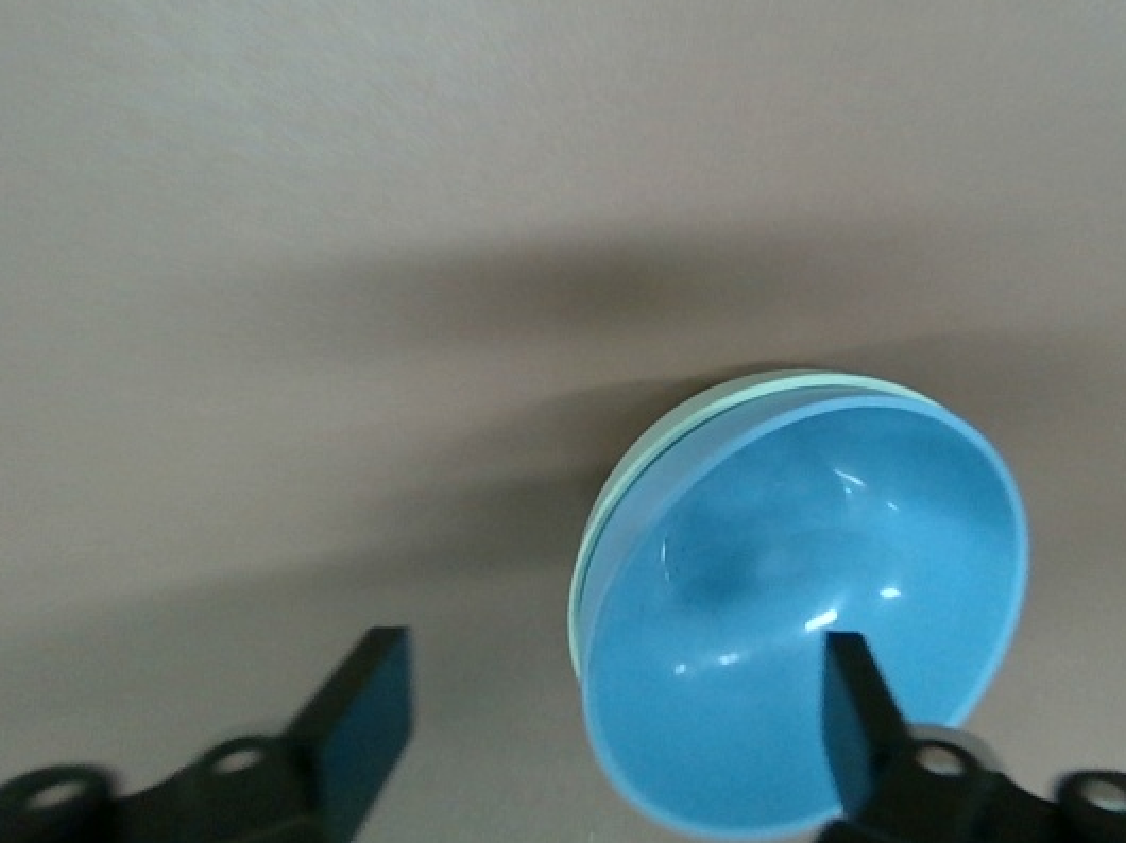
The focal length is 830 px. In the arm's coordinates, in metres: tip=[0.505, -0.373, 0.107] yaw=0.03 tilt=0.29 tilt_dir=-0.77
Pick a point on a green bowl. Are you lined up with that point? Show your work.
Green bowl: pixel (621, 497)
Where the gripper would land: (567, 439)
Gap right in the picture: about 0.012 m
Gap up in the picture: about -0.002 m
Picture right, in the arm's axes = (cos(yaw), sin(yaw)) = (cos(0.03), sin(0.03)) = (1.000, 0.030)
Picture up, in the arm's axes = (-sin(yaw), cos(yaw)) = (-0.030, 1.000)
Move = gap right * picture right + gap up * picture up = 0.012 * (1.000, 0.030) + (-0.002) * (-0.030, 1.000) = (0.012, -0.002) m
Goal = tip + move = (0.505, -0.373) + (0.012, -0.002) = (0.517, -0.375) m
Distance to move = sqrt(0.012^2 + (-0.002)^2) = 0.012 m
Lined up (within 0.02 m)? 0.012 < 0.02, so yes
